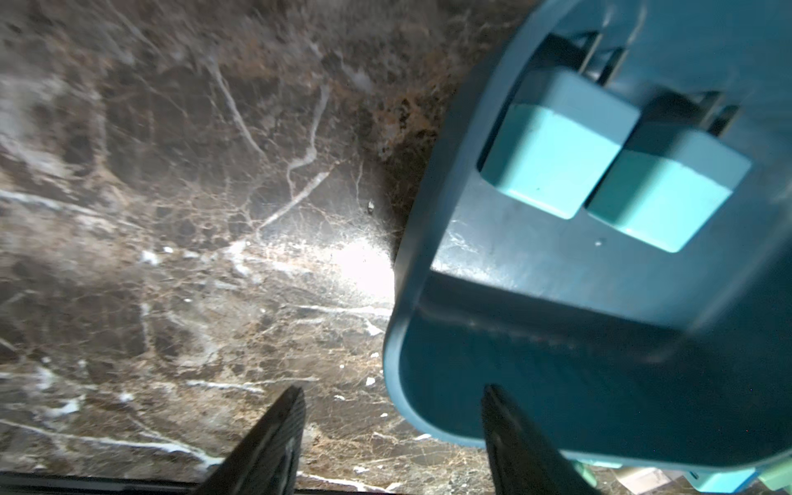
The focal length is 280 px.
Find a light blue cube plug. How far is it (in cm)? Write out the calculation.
Pixel: (567, 124)
Edges: (506, 113), (605, 171)
Apparent size = √((605 − 506)² + (171 − 113)²) = 115 px
Real size ≈ 4.5 cm
Depth = focal length × real size / apparent size = 280 × 4.5 / 115 = 11.0 cm
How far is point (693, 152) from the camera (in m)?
0.110
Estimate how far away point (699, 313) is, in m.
0.184
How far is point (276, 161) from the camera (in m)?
0.125
